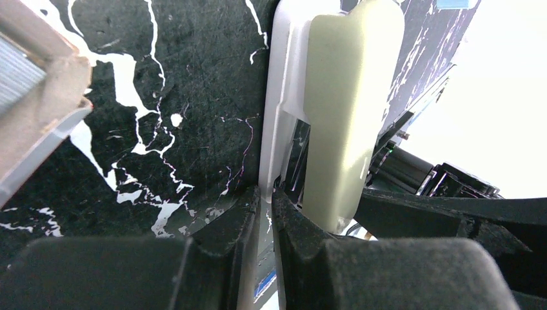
**What's nearer the camera in this picture, the spot at <513, 130> or the spot at <262, 77>?**
spot at <262, 77>

**Quick one: depth of the spot at <437, 19> (meters)? Digits only.**
0.269

**For the spot at <369, 195> and the spot at <319, 236>, whose distance to the camera is larger?**
spot at <369, 195>

**What distance is the spot at <267, 219> from the camera at (meters)? Digits only.**
0.186

**Depth to the spot at <211, 186>, please. Use meters. Digits only.**
0.120

